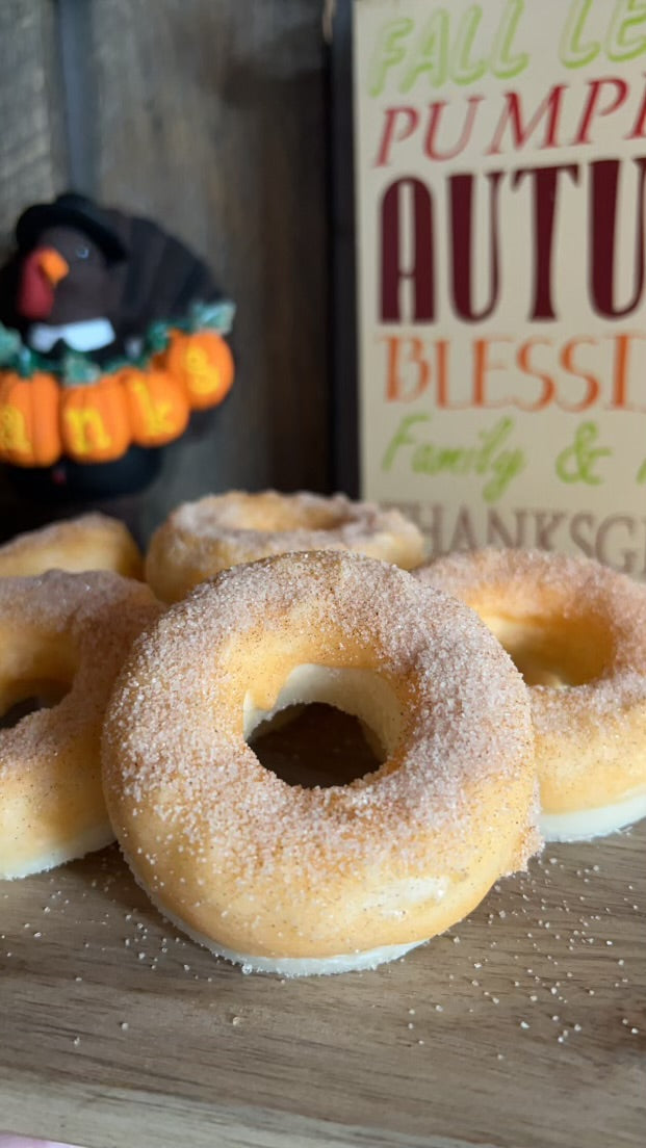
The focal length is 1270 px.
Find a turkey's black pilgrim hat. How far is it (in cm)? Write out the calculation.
Pixel: (70, 218)
Edges: (21, 216), (117, 233)
Apparent size = √((117 − 21)² + (233 − 216)²) = 97 px
Actual size ≈ 2.9 cm
Distance = focal length × actual size / apparent size = 1270 × 2.9 / 97 = 38.0 cm
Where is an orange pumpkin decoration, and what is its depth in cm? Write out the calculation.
Pixel: (96, 420)
Edges: (94, 462), (97, 379)
Apparent size = √((97 − 94)² + (462 − 379)²) = 83 px
Actual size ≈ 2.6 cm
Distance = focal length × actual size / apparent size = 1270 × 2.6 / 83 = 39.8 cm
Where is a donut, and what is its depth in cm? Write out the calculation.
Pixel: (333, 834)
Edges: (106, 768), (530, 761)
Apparent size = √((530 − 106)² + (768 − 761)²) = 424 px
Actual size ≈ 9.1 cm
Distance = focal length × actual size / apparent size = 1270 × 9.1 / 424 = 27.3 cm
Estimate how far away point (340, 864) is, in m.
0.26
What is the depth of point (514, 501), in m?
0.42
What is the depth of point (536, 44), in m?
0.38
